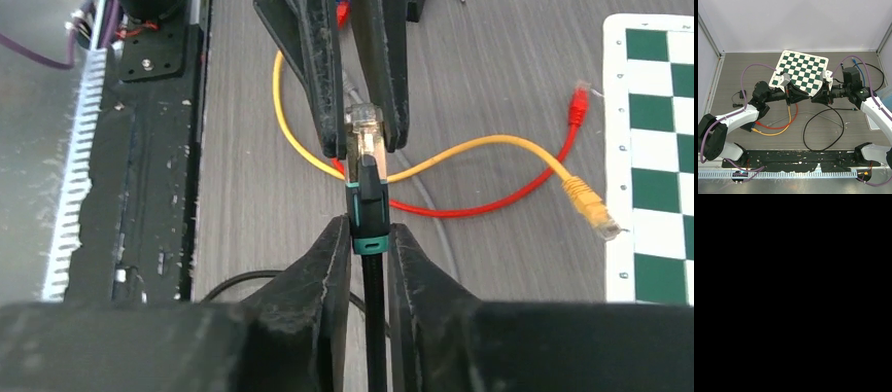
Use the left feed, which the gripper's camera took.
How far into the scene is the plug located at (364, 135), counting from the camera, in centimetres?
12.4 cm
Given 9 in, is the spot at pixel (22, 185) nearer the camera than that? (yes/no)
No
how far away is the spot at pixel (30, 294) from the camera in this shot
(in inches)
16.3 in
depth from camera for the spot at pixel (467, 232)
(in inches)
14.3 in
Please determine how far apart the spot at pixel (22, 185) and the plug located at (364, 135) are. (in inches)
18.4 in
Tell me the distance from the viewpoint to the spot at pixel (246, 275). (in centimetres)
38.3 cm
